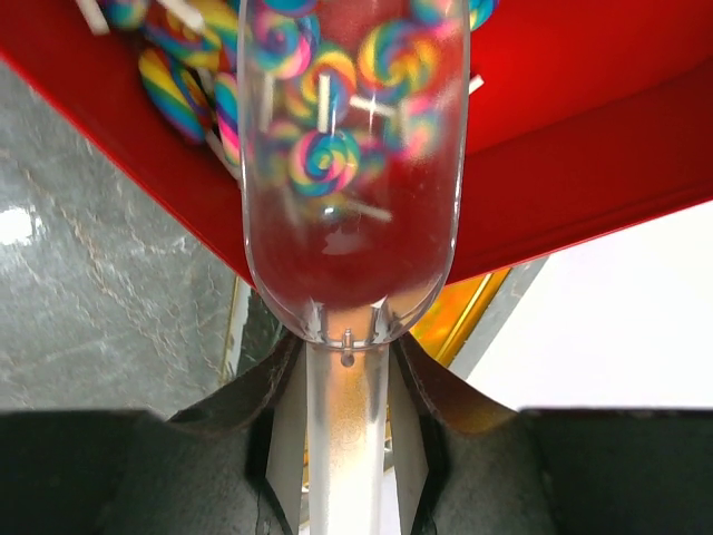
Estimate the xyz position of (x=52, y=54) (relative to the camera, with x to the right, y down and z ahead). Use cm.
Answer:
(-6.0, -4.3, 8.6)

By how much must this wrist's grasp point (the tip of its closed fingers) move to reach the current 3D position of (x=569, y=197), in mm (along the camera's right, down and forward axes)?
(77, -46, 3)

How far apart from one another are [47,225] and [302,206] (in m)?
0.106

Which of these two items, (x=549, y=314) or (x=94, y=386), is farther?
(x=549, y=314)

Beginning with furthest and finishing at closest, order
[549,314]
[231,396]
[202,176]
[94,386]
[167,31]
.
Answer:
[549,314] → [94,386] → [202,176] → [167,31] → [231,396]

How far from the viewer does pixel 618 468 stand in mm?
31

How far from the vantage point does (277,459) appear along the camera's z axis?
7.9cm

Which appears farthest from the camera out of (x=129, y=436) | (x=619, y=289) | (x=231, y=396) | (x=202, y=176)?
(x=619, y=289)

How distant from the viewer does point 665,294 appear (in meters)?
0.432

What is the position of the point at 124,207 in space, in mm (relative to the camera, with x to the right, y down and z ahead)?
(-86, -23, 162)

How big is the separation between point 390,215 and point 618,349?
1.585ft

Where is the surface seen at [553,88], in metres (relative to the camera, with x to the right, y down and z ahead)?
(0.074, -0.067, 0.162)

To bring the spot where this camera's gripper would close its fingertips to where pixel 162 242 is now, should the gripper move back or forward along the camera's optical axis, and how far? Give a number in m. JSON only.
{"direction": "forward", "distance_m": 0.033}

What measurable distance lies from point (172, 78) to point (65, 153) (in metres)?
0.053

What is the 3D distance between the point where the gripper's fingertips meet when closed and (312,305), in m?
0.042

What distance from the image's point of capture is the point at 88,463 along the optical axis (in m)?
0.031

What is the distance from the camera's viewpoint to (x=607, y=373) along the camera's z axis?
49.8 cm

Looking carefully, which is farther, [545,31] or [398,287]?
[545,31]

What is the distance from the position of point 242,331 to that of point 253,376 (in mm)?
142

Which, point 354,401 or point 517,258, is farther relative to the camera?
point 517,258

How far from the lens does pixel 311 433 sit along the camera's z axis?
0.127 meters

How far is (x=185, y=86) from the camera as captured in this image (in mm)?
118

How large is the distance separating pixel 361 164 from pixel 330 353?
5.1 cm

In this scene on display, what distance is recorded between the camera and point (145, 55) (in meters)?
0.111

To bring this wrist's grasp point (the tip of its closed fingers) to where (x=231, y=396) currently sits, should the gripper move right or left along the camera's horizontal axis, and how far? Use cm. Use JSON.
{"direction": "left", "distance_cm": 2.2}

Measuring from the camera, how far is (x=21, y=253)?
15.1cm

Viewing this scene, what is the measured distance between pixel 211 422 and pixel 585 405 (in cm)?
57.0
